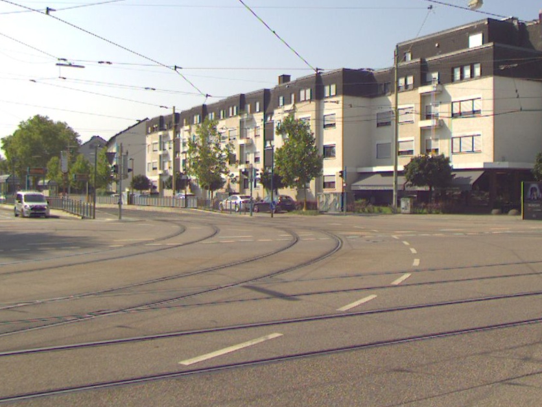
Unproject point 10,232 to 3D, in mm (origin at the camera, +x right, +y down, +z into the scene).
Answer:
(-9598, 1014, 23356)

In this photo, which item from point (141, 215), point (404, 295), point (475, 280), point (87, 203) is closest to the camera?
point (404, 295)

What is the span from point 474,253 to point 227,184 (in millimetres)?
61084

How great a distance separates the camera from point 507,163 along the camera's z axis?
4961cm

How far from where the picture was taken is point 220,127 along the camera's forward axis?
78210 mm

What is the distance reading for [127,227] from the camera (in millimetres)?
25782

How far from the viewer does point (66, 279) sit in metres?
11.0

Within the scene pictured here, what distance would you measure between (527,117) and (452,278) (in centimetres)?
4380

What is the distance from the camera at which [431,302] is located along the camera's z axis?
925 centimetres

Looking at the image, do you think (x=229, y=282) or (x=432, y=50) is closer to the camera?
(x=229, y=282)

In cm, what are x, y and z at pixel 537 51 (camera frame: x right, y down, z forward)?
(2147, -1177, 5148)

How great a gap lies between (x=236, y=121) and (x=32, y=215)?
3799 cm

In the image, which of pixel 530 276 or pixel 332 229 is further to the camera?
pixel 332 229

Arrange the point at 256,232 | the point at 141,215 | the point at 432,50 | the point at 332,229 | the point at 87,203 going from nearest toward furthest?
the point at 256,232 < the point at 332,229 < the point at 141,215 < the point at 87,203 < the point at 432,50

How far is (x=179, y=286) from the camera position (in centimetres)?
1012

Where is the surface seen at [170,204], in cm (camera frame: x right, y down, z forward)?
(-800, 5, 5036)

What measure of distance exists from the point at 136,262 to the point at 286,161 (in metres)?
35.5

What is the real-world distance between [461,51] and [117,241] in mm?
39355

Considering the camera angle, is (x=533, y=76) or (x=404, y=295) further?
(x=533, y=76)

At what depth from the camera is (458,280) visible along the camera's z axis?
11150 millimetres

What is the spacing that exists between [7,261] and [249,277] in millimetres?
5711

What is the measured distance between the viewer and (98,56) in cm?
2015

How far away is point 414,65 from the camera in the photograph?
54.4 m
